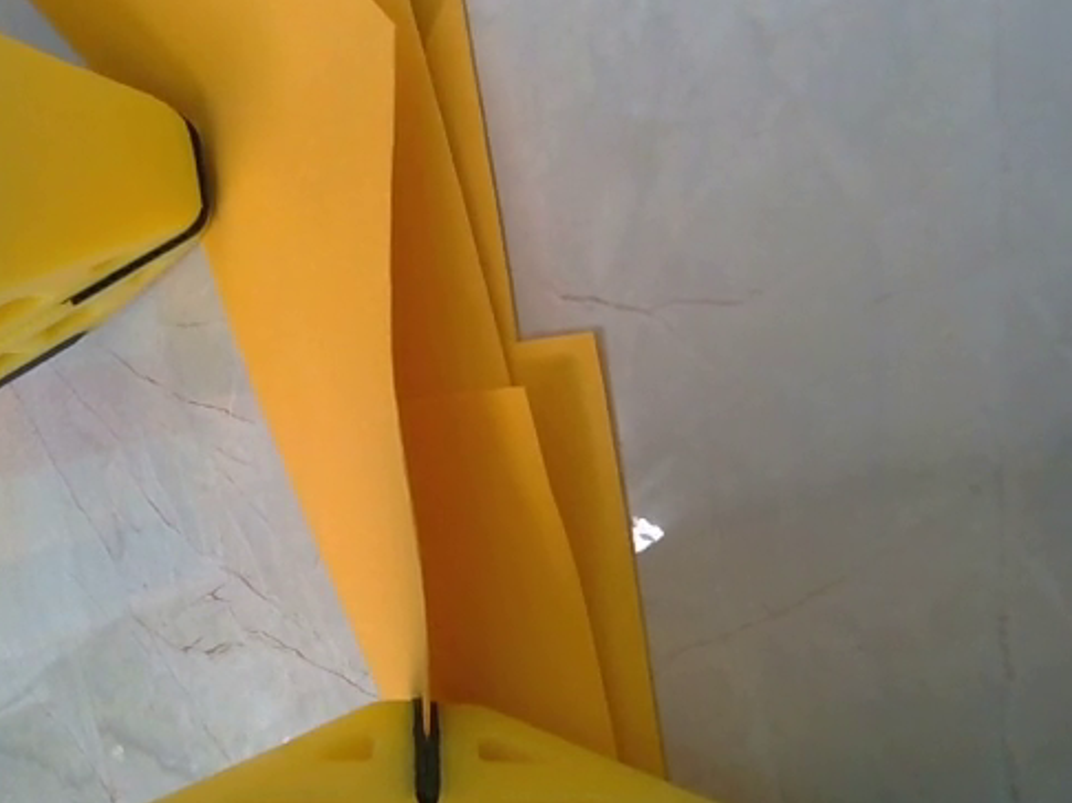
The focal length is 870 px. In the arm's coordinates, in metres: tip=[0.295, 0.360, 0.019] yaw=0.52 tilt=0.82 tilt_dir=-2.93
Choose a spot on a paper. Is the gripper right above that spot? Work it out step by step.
Paper: at (459, 510)
Spot straight below the gripper: (477, 721)
Gap right in the picture ≈ 0.001 m
Gap up in the picture ≈ 0.026 m
Picture right, in the arm's axes = (cos(yaw), sin(yaw)) = (cos(0.52), sin(0.52)) = (0.868, 0.497)
Picture up, in the arm's axes = (-sin(yaw), cos(yaw)) = (-0.497, 0.868)
Move = gap right * picture right + gap up * picture up = 0.001 * (0.868, 0.497) + 0.026 * (-0.497, 0.868) = (-0.012, 0.023) m
Target = tip + move = (0.295, 0.360) + (-0.012, 0.023) = (0.283, 0.383) m
Distance to move = sqrt((-0.012)^2 + 0.023^2) = 0.026 m
Lined up (within 0.02 m)? 0.026 >= 0.02, so no
